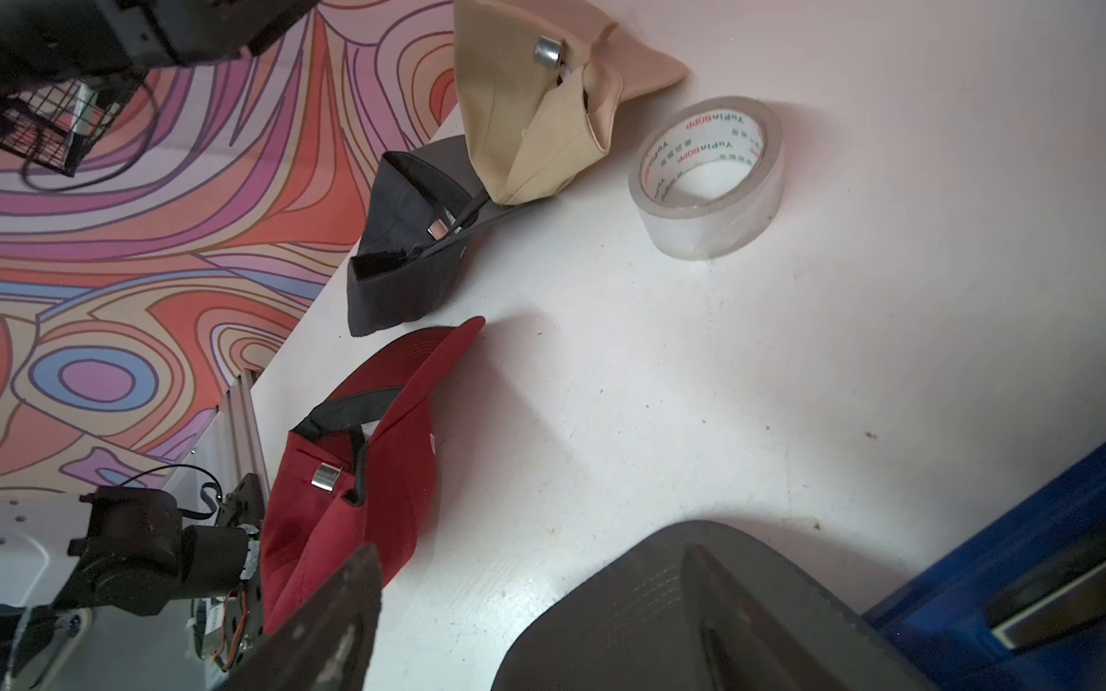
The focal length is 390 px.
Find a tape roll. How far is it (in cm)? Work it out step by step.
Pixel: (716, 147)
Edges: (683, 110), (745, 244)
Size in the image = sqrt((745 - 683)^2 + (244 - 110)^2) = 148 px
Physical size ≈ 10.8 cm
Depth = focal length * physical size / size in the image = 390 * 10.8 / 148 = 28.5 cm
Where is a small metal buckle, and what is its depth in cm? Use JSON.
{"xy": [328, 473], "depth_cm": 33.2}
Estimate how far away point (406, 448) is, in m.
0.268
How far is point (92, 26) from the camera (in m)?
0.183
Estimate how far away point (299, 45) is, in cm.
49.8
